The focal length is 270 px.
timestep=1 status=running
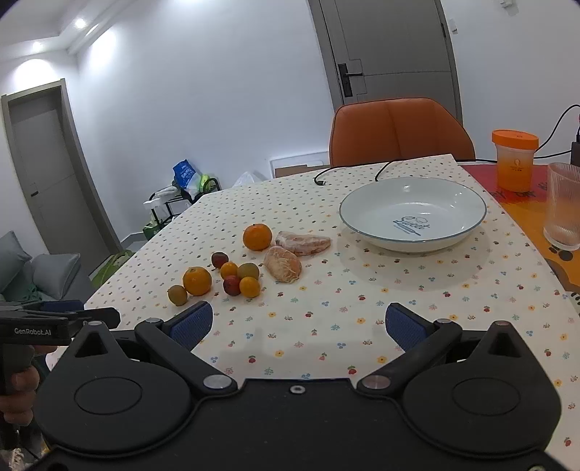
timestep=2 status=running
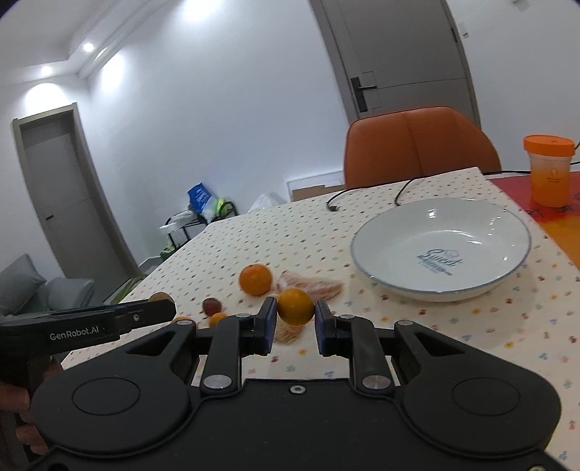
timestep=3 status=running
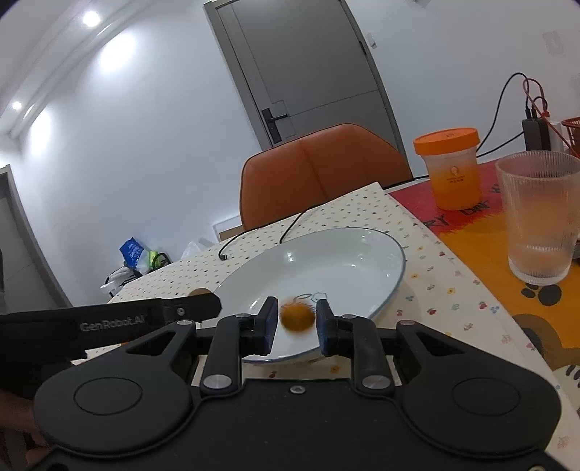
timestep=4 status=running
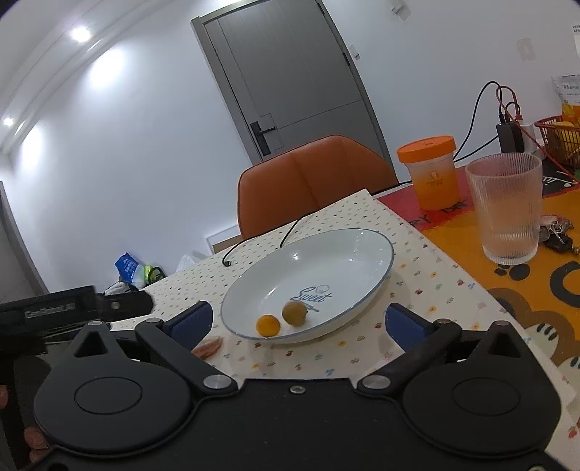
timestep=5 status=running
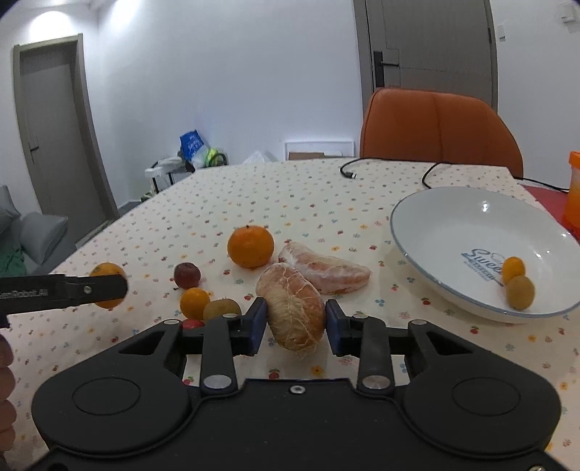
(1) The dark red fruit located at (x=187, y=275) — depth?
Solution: The distance from the camera to the dark red fruit located at (x=187, y=275) is 22.5 cm.
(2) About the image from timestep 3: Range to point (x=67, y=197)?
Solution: Along the camera's viewing axis, point (x=67, y=197) is 176.1 cm out.
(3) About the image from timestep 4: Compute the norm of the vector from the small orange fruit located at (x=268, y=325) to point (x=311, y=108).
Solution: The estimated distance from point (x=311, y=108) to the small orange fruit located at (x=268, y=325) is 166.7 cm.
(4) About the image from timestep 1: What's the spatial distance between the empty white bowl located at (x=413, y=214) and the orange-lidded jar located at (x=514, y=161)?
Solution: A string stretched from the empty white bowl located at (x=413, y=214) to the orange-lidded jar located at (x=514, y=161) would measure 24.5 cm.
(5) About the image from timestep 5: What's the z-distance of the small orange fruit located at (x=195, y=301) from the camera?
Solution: The range from the camera to the small orange fruit located at (x=195, y=301) is 19.2 cm.
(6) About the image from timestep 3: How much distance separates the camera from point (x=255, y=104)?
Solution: The range from the camera to point (x=255, y=104) is 155.6 cm.
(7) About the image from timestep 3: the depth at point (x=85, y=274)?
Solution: Point (x=85, y=274) has a depth from the camera of 204.3 cm.
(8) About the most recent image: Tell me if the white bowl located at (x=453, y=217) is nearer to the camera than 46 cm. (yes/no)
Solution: Yes.
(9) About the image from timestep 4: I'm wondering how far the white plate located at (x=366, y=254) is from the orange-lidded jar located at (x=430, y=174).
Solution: The distance separating the orange-lidded jar located at (x=430, y=174) and the white plate located at (x=366, y=254) is roughly 18.0 cm.
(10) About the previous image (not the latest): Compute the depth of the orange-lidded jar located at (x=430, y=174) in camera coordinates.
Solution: By my estimate, the orange-lidded jar located at (x=430, y=174) is 37.9 cm from the camera.
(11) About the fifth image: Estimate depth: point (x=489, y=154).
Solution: The scene depth at point (x=489, y=154) is 56.8 cm.
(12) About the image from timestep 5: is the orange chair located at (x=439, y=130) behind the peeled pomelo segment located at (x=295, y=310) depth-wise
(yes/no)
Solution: Yes.
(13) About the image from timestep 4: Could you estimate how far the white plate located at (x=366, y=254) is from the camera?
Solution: The scene depth at the white plate located at (x=366, y=254) is 32.3 cm.
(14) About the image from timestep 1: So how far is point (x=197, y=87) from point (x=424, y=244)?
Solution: A straight line from point (x=197, y=87) to point (x=424, y=244) would be 206.3 cm long.
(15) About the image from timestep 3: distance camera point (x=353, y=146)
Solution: Point (x=353, y=146) is at a depth of 72.4 cm.
